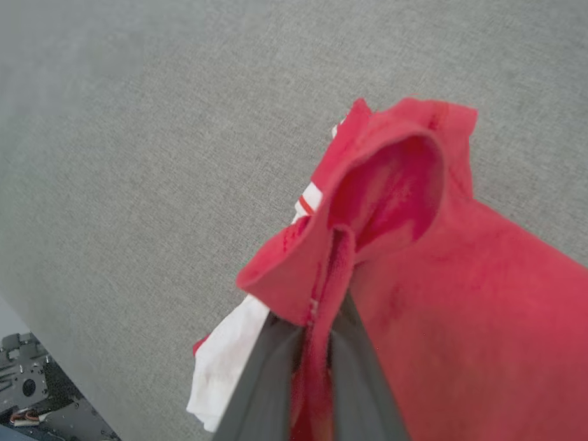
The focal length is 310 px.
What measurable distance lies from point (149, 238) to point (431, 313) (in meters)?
0.179

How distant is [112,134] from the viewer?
9.47 inches

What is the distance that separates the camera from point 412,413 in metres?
0.145

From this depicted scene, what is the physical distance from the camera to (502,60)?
18.2 centimetres

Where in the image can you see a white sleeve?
(226, 356)

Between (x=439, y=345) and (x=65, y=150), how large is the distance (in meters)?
0.299

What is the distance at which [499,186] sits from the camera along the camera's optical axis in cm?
16.3

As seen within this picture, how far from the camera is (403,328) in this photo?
15.3 cm

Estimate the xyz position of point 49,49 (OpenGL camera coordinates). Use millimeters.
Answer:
(-228, 160, -292)

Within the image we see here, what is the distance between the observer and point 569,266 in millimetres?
143

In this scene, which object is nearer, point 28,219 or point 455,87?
point 455,87

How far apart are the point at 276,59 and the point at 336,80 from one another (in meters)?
0.048

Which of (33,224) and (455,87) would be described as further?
(33,224)

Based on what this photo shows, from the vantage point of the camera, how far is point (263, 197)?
0.639 ft

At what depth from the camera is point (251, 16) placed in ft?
0.774

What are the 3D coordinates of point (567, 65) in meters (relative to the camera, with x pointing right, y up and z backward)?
(0.162, 0.092, -0.174)
